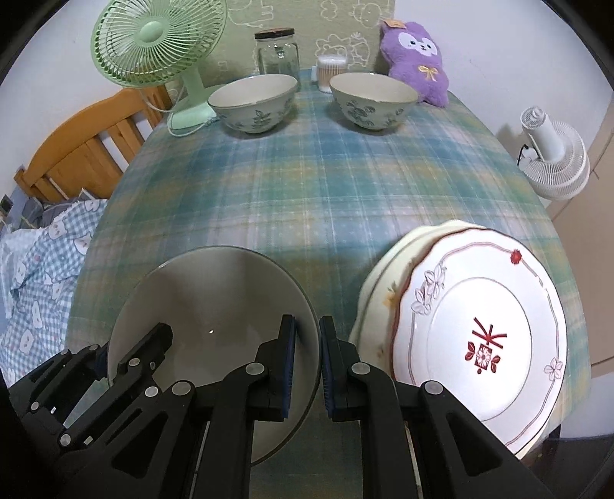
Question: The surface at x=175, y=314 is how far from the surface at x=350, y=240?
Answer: Around 0.157 metres.

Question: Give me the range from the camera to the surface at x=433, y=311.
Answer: Around 0.142 metres.

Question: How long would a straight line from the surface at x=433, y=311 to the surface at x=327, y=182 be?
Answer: Around 0.171 metres.

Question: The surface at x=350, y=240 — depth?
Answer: Around 0.211 metres.

